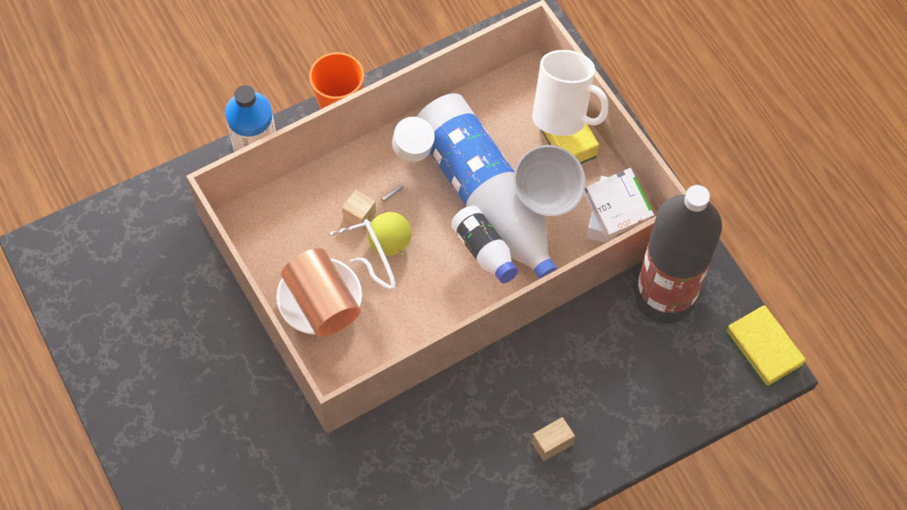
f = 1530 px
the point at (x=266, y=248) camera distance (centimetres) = 226
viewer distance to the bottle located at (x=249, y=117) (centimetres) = 221
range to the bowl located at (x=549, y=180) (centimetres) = 222
